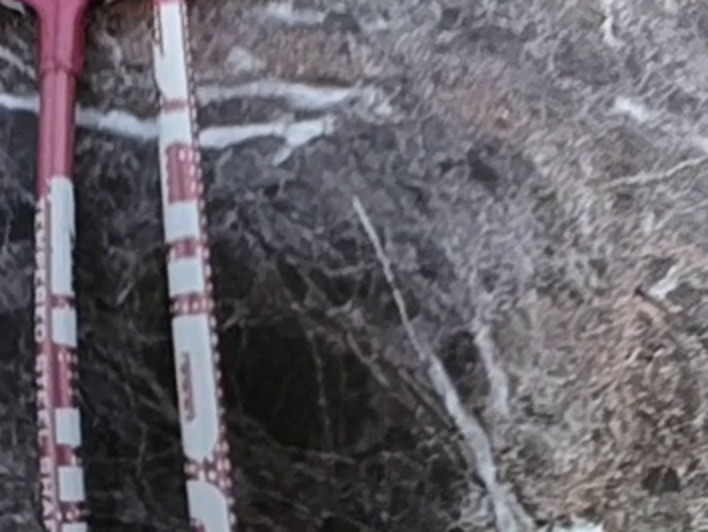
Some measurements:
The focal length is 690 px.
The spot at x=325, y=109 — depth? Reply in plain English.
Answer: From the viewpoint of this photo, the spot at x=325, y=109 is 13.1 centimetres away.
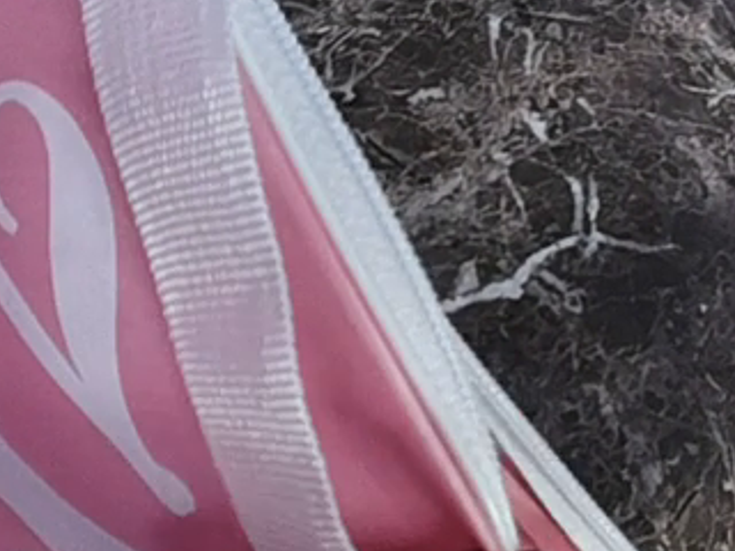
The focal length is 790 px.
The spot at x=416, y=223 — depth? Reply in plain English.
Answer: From the viewpoint of this photo, the spot at x=416, y=223 is 25.6 centimetres away.
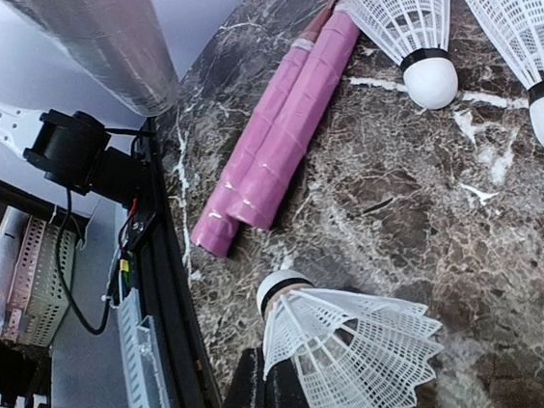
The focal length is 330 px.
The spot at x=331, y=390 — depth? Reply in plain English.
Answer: From the viewpoint of this photo, the spot at x=331, y=390 is 11.0 centimetres away.
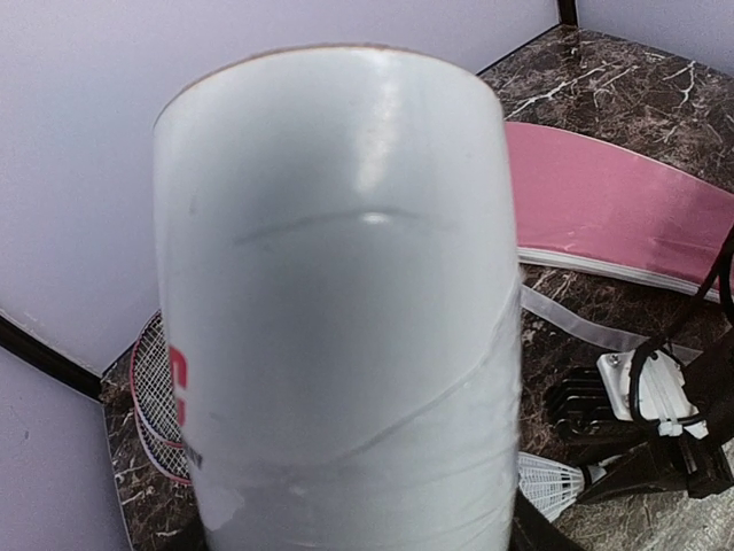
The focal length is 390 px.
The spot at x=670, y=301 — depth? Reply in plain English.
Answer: From the viewpoint of this photo, the spot at x=670, y=301 is 28.1 centimetres away.
